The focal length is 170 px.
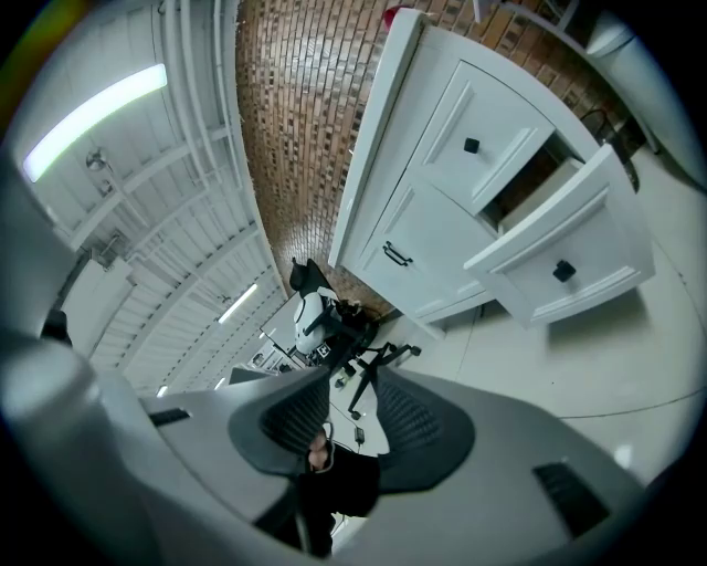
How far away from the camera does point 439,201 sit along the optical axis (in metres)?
0.392

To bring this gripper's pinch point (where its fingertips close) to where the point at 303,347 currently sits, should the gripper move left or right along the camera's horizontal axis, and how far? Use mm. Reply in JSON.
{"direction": "left", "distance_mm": 298}

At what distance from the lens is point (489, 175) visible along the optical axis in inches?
10.58

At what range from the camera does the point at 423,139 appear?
0.295 m

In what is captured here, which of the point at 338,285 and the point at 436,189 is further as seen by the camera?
the point at 338,285

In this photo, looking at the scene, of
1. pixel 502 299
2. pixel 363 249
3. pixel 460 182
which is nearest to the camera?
pixel 502 299

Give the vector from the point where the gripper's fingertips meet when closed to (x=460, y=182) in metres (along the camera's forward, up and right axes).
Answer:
(0.218, 0.288, 0.260)

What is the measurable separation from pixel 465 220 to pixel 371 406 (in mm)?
1180

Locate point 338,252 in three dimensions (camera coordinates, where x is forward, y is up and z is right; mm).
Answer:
(783, 138, -73)

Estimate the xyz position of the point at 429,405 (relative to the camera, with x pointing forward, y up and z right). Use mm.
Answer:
(60, -55, 33)

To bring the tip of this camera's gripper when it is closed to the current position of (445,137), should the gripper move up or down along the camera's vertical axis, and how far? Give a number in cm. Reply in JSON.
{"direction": "up", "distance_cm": 36.4}

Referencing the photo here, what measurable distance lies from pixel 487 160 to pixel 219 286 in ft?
12.294

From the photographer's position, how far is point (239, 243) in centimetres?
236.1

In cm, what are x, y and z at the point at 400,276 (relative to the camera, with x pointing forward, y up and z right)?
(71.5, 2.0, 20.4)

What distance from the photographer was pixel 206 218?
1.704 meters

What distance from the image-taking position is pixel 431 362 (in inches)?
32.03

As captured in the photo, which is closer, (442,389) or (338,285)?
(442,389)

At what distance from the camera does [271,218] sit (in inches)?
78.98

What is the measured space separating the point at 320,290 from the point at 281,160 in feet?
3.833

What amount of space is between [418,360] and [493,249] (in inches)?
36.26

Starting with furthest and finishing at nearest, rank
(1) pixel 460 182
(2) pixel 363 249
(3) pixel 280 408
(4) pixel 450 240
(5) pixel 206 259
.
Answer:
(5) pixel 206 259
(2) pixel 363 249
(4) pixel 450 240
(1) pixel 460 182
(3) pixel 280 408

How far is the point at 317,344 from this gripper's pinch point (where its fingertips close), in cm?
88.9

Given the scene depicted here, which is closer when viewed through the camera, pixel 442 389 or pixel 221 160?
pixel 442 389

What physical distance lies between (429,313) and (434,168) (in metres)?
0.630

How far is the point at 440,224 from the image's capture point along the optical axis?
439 mm

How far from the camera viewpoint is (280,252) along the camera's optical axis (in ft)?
8.799

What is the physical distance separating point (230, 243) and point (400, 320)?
2760 mm
